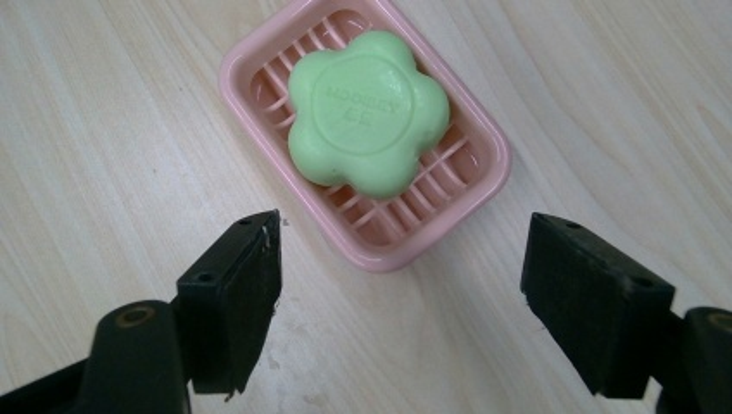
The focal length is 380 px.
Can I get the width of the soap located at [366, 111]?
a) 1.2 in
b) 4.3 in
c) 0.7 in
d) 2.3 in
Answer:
d) 2.3 in
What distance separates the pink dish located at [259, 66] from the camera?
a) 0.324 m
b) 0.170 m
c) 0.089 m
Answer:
b) 0.170 m
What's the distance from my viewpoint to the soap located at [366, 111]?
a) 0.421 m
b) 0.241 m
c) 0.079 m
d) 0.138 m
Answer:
d) 0.138 m
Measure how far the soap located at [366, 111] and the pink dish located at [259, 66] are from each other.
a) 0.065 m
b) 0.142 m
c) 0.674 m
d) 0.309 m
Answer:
a) 0.065 m
